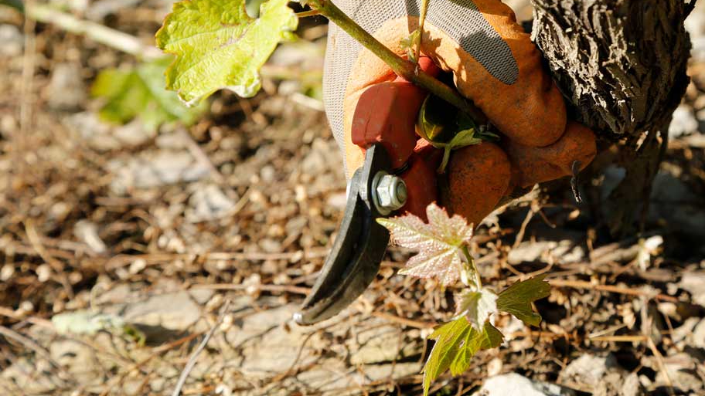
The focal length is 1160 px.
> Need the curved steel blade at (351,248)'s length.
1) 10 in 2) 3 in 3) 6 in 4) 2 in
2
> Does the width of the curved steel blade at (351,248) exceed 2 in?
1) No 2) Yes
1
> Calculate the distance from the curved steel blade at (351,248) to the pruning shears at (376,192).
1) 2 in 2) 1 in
2
